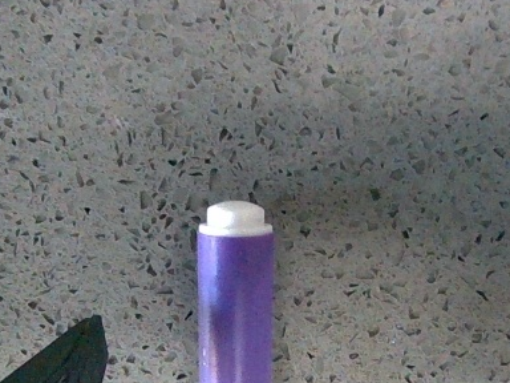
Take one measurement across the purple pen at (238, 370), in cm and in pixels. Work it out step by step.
True size ≈ 1.5 cm
Opposite edges: (199, 370), (271, 370)
Size in pixels = 271 - 199 = 72 px
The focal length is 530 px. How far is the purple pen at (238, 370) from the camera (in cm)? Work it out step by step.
Depth = focal length · true size / size in pixels = 530 · 1.5 / 72 = 11.0 cm
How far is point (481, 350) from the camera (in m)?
0.114
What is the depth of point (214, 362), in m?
0.107
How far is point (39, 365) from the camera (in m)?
0.082
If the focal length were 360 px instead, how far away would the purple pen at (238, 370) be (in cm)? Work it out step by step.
Depth = focal length · true size / size in pixels = 360 · 1.5 / 72 = 7.5 cm
